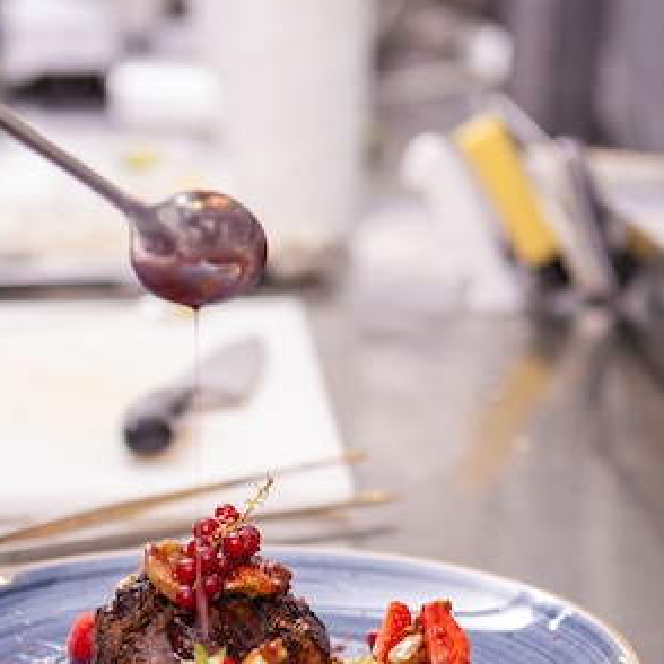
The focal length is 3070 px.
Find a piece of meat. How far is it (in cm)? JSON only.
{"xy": [175, 638], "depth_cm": 107.0}
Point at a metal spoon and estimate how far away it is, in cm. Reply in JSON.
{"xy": [161, 231], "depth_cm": 116.1}
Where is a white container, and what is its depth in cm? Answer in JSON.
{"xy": [290, 91], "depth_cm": 196.4}
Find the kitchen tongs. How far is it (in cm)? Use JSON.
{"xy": [66, 536], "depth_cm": 131.9}
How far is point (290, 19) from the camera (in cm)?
193.3
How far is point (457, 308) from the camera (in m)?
1.848
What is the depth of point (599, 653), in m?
1.071
